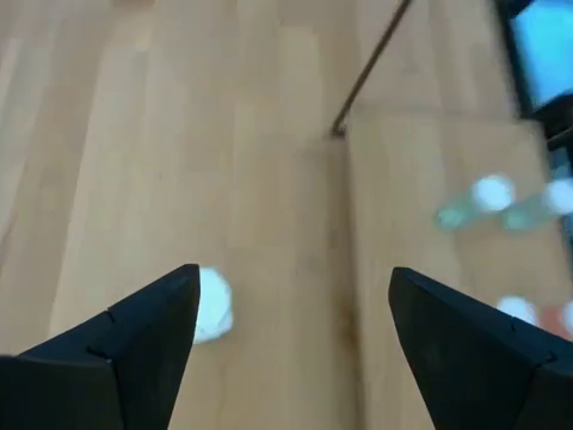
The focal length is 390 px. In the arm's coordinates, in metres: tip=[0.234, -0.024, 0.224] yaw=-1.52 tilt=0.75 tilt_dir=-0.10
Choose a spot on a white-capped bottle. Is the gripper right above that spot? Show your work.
White-capped bottle: at (490, 197)
Spot straight below the gripper: (236, 347)
Error right in the image ≈ 0.174 m
Error up in the image ≈ 0.096 m
Image right, in the arm's axes = (cos(yaw), sin(yaw)) = (cos(-1.52), sin(-1.52)) = (0.051, -0.999)
Image up, in the arm's axes = (-sin(yaw), cos(yaw)) = (0.999, 0.051)
Move = error right × image right + error up × image up = 0.174 × (0.051, -0.999) + 0.096 × (0.999, 0.051) = (0.105, -0.169) m
Goal = tip + move = (0.234, -0.024) + (0.105, -0.169) = (0.339, -0.193) m
Distance to move = √(0.105² + (-0.169)²) = 0.199 m
Lined up (within 0.02 m)? 0.199 ≥ 0.02, so no
